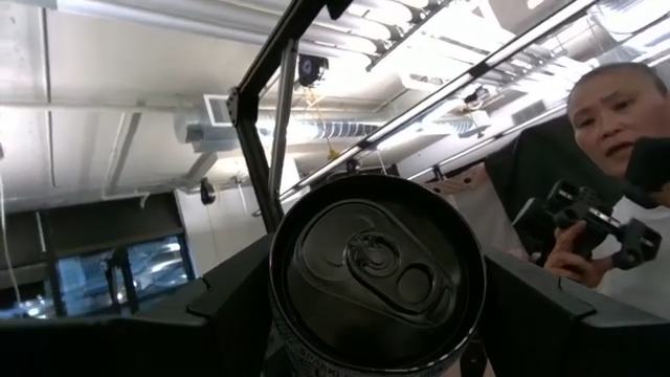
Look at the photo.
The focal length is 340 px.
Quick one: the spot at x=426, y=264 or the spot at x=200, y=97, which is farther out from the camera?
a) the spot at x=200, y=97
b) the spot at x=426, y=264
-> a
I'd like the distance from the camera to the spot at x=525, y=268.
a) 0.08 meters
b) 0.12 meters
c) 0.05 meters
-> a
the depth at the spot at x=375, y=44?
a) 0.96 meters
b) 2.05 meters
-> b
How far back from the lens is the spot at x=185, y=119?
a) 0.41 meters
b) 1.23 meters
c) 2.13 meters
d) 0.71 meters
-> c
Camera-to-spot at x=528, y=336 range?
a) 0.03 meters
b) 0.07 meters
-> b
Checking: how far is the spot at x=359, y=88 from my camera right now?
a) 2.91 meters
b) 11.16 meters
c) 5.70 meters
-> a
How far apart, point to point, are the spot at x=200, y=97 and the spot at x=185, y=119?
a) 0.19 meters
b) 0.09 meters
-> a
